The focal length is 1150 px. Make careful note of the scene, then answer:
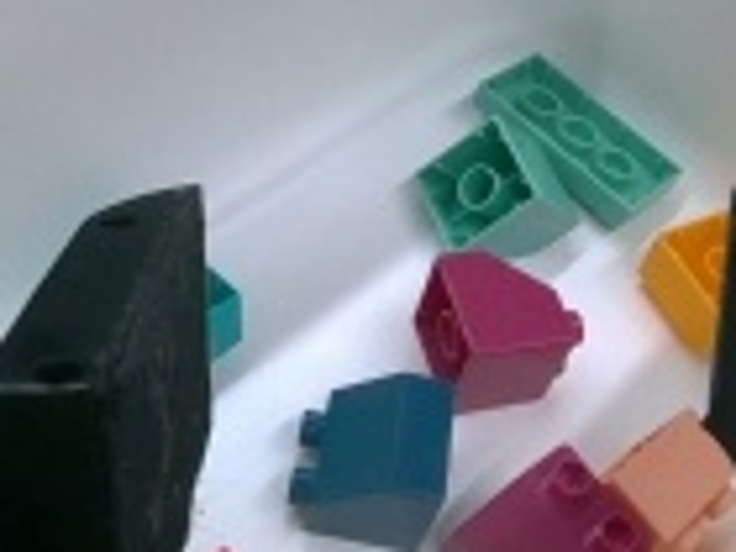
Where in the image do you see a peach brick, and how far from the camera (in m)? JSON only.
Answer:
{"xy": [680, 470], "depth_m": 0.274}

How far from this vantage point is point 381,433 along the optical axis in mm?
270

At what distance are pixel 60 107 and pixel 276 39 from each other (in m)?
0.07

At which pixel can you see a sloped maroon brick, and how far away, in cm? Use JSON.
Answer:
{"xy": [502, 328], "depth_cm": 28.9}

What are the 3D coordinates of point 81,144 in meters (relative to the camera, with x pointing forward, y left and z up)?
(0.269, 0.068, 0.031)

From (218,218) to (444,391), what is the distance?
9.4 centimetres

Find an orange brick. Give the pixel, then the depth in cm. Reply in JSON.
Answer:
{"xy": [686, 276], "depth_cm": 32.2}

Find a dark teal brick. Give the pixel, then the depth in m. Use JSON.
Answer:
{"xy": [370, 460], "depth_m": 0.267}

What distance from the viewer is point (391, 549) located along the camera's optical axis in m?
0.28

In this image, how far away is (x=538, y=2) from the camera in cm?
36.9

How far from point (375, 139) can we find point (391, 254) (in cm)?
4.3

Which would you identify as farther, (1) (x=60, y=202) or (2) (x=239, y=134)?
(2) (x=239, y=134)

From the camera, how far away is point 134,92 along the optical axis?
27.2cm

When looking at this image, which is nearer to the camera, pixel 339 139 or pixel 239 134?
pixel 239 134

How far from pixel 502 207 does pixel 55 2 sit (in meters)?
0.15

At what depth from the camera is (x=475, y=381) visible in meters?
0.30

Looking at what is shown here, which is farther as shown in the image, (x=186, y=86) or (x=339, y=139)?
(x=339, y=139)

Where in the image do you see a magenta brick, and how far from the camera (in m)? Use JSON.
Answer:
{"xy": [549, 538], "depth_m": 0.265}

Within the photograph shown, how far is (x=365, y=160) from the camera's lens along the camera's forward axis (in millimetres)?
353

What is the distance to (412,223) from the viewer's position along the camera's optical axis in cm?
34.4

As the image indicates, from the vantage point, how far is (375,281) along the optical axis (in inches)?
13.02

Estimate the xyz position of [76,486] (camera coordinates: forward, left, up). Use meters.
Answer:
(0.072, 0.018, -0.013)
